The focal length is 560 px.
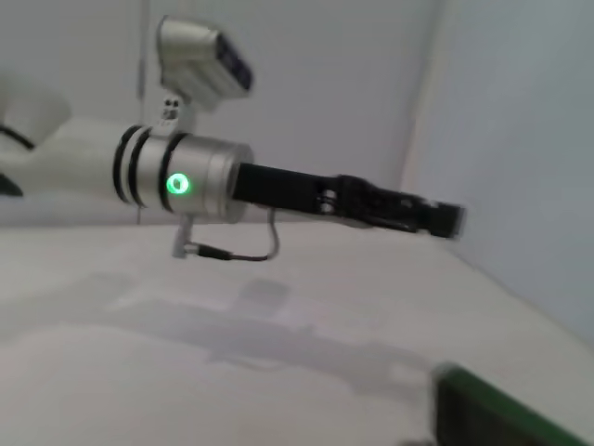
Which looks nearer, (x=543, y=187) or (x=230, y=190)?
(x=230, y=190)

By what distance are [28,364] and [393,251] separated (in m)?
0.439

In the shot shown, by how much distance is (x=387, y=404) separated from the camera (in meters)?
0.424

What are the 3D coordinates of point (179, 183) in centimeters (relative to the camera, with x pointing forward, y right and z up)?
(32.6, -7.2, 2.4)

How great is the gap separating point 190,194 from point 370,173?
0.489 metres

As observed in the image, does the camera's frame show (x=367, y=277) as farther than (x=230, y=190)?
Yes

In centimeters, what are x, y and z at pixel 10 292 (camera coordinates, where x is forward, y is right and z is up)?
(48.7, -25.1, -5.8)

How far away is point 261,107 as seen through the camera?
26.77 inches

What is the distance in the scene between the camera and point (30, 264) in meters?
0.538

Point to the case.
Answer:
(492, 413)

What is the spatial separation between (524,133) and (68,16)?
1.598 ft

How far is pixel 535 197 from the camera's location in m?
0.601

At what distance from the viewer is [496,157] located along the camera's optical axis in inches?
25.72

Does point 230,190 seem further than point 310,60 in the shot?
No

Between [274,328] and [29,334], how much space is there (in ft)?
0.637

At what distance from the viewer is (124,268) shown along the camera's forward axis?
1.834 feet

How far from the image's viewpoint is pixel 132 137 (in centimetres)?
33.5

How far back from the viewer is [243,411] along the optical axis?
1.294 ft
